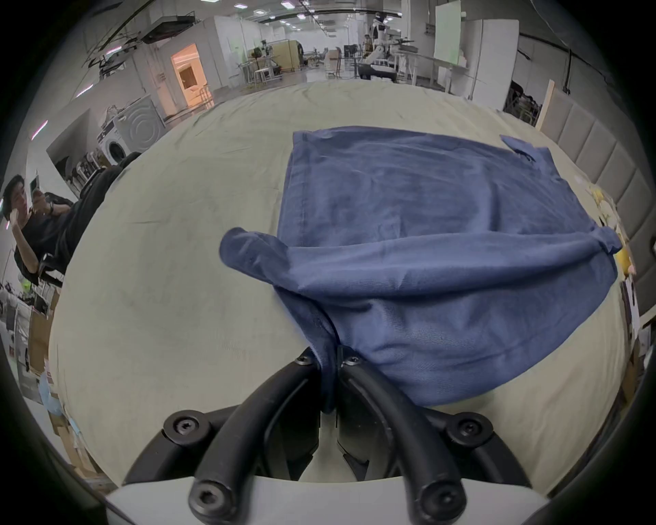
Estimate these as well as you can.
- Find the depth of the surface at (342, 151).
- 21.1 cm
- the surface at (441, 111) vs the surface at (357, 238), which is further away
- the surface at (441, 111)
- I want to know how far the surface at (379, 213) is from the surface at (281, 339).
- 12.6 cm
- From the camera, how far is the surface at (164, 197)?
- 23.0 cm
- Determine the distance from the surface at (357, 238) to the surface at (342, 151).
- 13.3 cm
